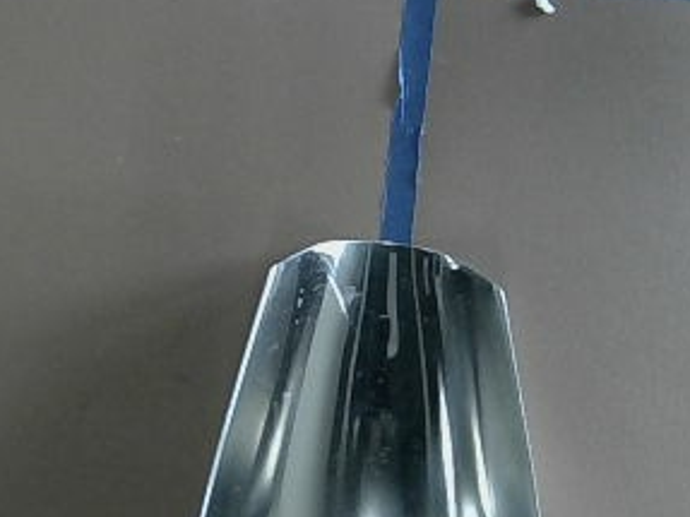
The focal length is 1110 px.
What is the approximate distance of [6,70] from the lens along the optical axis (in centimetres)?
35.3

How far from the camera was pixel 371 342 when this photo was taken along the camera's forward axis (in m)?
0.33

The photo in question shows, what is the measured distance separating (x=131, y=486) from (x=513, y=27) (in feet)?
0.62

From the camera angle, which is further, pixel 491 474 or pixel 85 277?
pixel 85 277

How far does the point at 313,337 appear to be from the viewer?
333 mm

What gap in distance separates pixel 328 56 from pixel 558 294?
10.4 centimetres

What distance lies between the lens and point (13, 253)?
13.78 inches

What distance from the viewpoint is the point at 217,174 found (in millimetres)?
351

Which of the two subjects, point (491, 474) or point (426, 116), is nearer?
point (491, 474)

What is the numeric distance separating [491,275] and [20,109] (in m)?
0.16

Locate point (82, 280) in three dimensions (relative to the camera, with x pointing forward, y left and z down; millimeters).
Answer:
(350, 83, 7)

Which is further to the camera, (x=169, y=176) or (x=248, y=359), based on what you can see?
(x=169, y=176)

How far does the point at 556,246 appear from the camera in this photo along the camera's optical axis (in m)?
0.35

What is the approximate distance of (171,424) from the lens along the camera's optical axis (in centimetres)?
34.8

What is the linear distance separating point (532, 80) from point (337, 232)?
0.252ft

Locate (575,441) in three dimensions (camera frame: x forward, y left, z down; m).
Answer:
(0.349, -0.072, 0.057)

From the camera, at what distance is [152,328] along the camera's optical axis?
1.145 feet

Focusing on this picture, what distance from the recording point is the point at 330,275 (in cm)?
33.7

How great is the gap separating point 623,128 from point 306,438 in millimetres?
138

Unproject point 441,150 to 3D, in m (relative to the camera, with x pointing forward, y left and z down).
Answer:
(0.352, -0.030, -0.034)

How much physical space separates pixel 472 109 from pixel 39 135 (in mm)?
137
